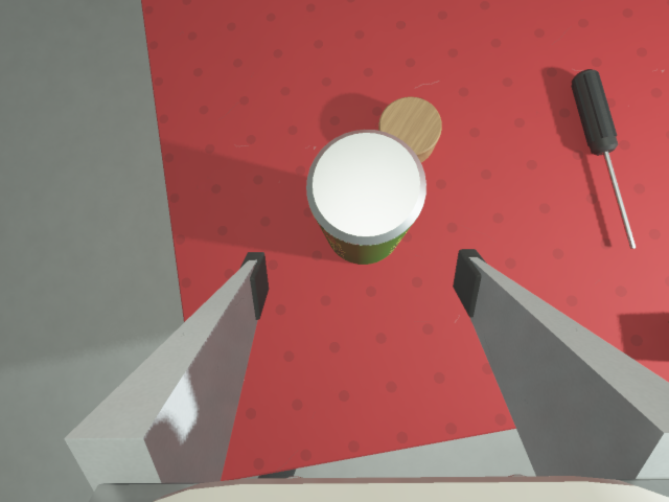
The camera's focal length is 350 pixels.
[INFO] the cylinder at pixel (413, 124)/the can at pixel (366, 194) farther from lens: cylinder
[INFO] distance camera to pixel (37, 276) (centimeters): 125.5
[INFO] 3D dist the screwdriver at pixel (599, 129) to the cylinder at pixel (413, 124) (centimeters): 15.3
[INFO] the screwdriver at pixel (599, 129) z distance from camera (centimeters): 28.9
